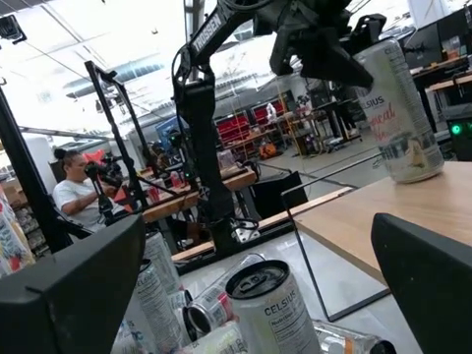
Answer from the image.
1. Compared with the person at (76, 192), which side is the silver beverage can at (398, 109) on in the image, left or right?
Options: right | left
right
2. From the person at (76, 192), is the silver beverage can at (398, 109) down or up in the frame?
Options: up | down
up
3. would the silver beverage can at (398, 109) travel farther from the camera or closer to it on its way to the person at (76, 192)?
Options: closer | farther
farther
